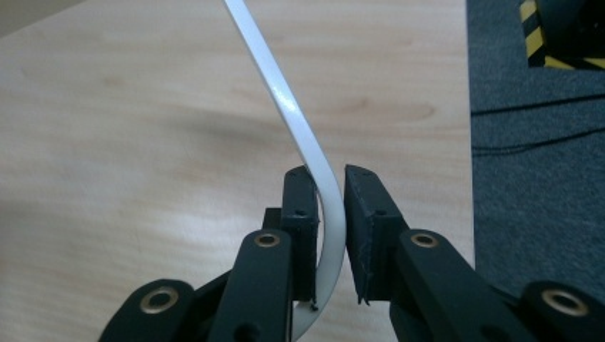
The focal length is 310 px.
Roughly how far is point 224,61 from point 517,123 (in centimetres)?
99.3

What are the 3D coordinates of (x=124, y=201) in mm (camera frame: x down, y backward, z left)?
(19, -194, 111)

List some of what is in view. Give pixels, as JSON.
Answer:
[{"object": "white handle", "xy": [286, 107]}]

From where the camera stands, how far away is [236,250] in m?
0.169

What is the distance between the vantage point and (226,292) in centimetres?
5.4

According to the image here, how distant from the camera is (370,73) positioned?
21.9 centimetres

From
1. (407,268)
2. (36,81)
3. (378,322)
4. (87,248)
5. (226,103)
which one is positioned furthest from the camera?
(36,81)

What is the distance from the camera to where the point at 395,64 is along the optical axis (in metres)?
0.220

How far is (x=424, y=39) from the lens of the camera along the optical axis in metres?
0.229

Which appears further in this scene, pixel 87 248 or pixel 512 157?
pixel 512 157

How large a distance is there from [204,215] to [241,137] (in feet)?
0.187

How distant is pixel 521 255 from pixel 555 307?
0.889m

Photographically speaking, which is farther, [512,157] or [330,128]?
[512,157]

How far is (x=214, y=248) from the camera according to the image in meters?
0.171

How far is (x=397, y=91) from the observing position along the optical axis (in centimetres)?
20.7

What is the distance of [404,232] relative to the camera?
0.072 metres

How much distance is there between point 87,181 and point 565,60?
130.5 centimetres

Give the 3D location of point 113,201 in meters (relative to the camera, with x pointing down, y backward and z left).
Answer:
(0.020, -0.195, 0.119)
